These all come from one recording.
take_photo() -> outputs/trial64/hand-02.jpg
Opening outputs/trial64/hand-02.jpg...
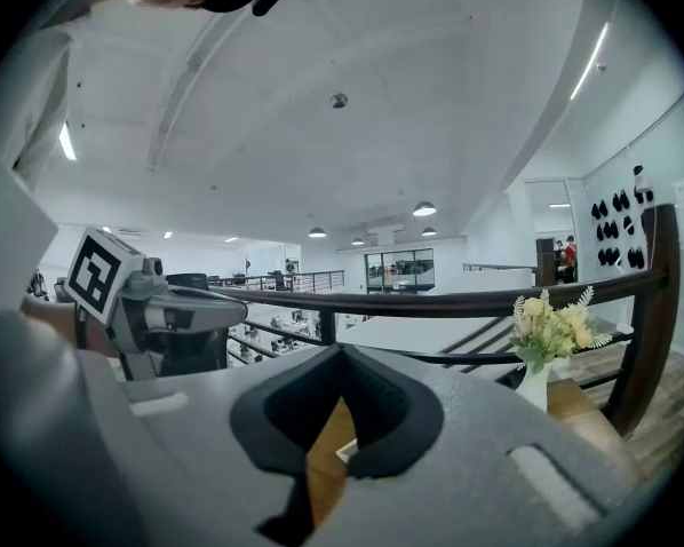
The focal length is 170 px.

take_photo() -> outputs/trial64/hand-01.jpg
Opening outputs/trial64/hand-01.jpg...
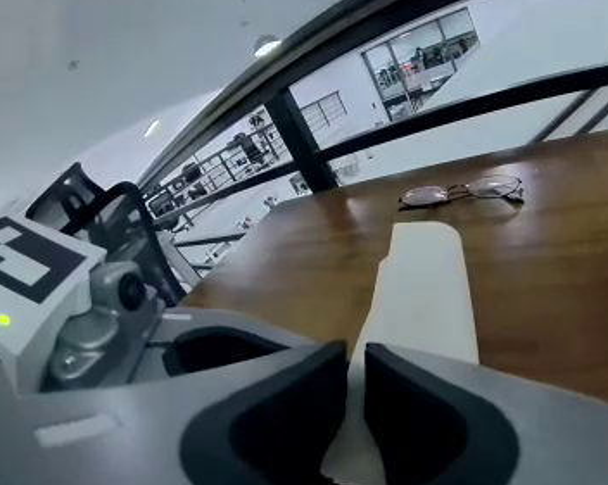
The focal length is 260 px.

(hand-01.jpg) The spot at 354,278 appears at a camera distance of 24 cm.
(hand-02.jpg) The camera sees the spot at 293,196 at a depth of 402 cm.
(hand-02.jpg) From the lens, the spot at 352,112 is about 198 cm away.
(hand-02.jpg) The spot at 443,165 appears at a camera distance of 297 cm.
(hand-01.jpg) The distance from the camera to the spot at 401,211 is 28 cm.
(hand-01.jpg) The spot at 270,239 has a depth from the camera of 43 cm.
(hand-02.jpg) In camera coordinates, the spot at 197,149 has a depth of 209 cm.
